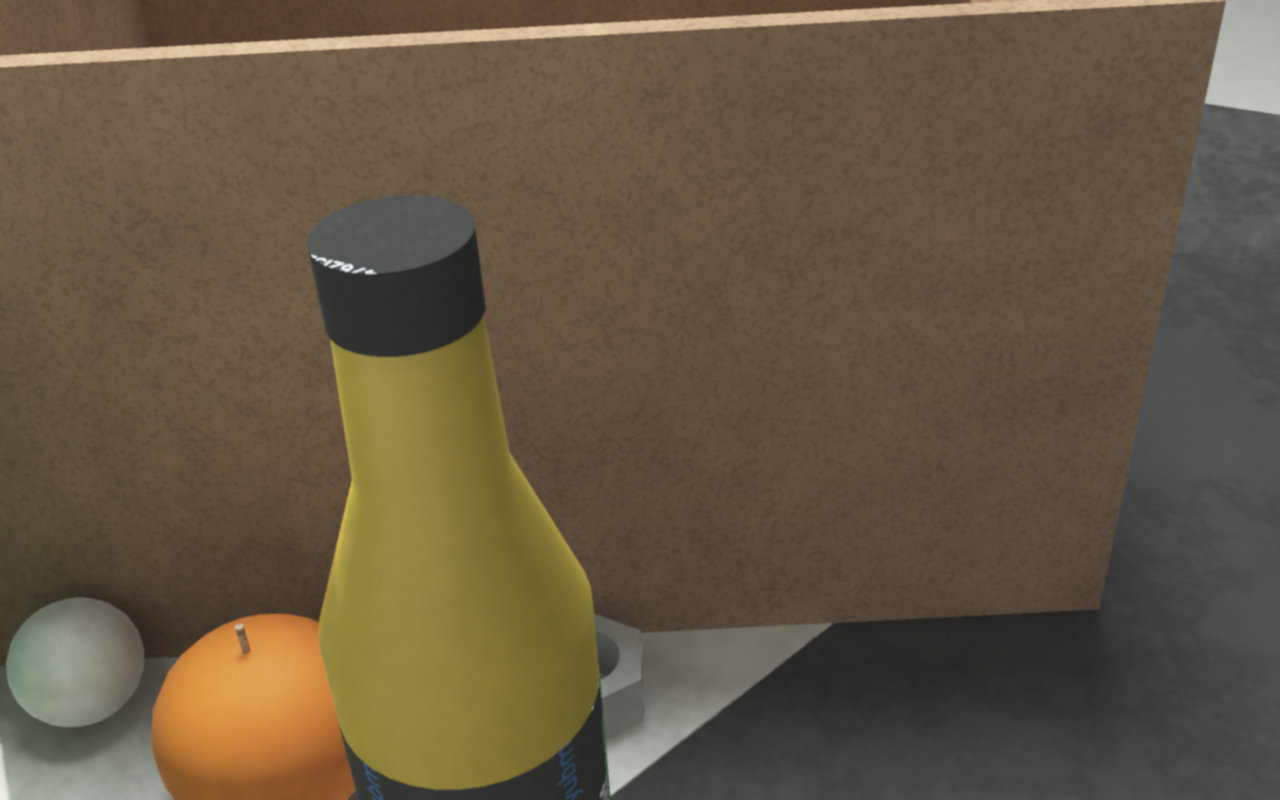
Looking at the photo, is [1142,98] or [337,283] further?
[1142,98]

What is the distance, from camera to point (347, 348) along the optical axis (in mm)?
236

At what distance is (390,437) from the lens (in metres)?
0.245

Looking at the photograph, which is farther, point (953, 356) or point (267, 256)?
point (953, 356)

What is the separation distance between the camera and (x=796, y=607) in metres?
0.470

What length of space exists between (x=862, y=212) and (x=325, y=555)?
0.214 meters

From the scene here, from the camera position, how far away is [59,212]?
1.229 ft

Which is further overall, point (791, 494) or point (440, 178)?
point (791, 494)

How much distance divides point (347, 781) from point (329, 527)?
0.089 m

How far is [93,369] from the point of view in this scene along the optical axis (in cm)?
40.5

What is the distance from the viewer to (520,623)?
0.266 m

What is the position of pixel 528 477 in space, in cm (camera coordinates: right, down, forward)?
(-3.7, 2.5, 43.3)

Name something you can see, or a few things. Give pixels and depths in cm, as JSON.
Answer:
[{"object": "bottle", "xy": [443, 536], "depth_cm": 25.6}]

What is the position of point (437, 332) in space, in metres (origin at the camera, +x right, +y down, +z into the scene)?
(-0.036, -0.012, 0.234)

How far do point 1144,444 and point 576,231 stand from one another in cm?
29.4

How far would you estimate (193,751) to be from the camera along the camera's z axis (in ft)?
1.230

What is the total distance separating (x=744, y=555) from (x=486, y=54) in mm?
194

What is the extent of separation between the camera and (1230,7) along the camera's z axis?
289.9 cm
